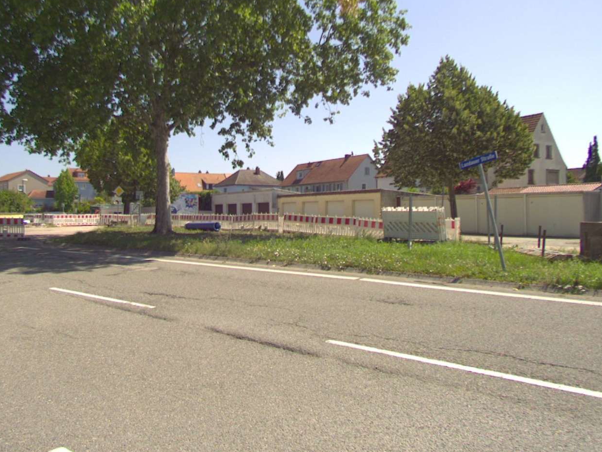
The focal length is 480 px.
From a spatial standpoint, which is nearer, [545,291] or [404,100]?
[545,291]

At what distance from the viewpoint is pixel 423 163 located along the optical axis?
2484cm

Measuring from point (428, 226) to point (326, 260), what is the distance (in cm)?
560

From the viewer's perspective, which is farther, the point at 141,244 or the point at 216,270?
the point at 141,244

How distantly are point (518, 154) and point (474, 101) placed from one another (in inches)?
118

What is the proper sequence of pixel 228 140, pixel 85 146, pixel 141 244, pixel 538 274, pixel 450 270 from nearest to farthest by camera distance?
1. pixel 538 274
2. pixel 450 270
3. pixel 141 244
4. pixel 228 140
5. pixel 85 146

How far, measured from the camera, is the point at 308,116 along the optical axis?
19799mm

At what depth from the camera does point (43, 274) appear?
1051cm

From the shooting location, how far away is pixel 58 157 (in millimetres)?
24922

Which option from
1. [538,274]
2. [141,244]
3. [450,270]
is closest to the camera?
[538,274]

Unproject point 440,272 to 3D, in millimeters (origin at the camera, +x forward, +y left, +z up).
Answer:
(9740, -2627, -854)

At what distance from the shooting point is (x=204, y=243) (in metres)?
14.6

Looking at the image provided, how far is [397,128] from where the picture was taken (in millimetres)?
22907

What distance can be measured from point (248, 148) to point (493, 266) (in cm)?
1516

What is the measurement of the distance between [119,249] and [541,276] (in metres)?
12.6

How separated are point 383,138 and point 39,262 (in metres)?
17.9

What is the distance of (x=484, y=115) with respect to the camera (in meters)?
21.8

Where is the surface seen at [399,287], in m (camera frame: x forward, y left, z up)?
(8.57, -1.65, -1.01)

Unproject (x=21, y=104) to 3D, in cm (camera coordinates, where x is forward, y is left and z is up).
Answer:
(1555, 972, 408)

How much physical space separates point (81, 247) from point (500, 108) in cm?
1822

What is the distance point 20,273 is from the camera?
10.6 meters

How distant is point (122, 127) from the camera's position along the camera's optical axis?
2498 centimetres

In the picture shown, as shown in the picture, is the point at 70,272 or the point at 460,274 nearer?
the point at 460,274
